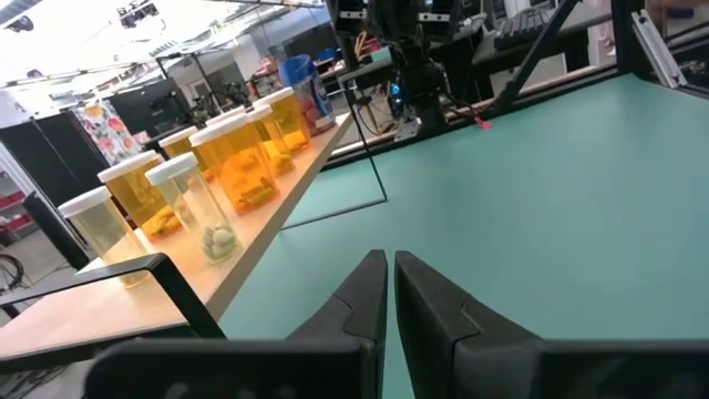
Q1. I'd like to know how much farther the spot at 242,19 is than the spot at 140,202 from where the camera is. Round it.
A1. Estimated 3.76 metres.

